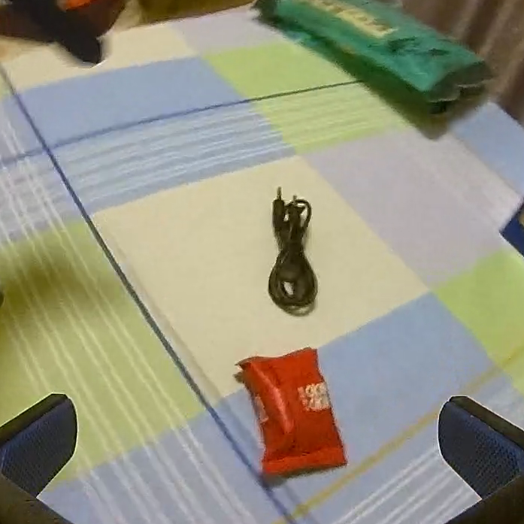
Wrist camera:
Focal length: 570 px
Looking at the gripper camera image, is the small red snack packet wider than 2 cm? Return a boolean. True
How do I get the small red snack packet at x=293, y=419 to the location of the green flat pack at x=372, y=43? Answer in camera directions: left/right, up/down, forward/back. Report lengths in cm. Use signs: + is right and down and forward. +9.0, -27.8, +22.8
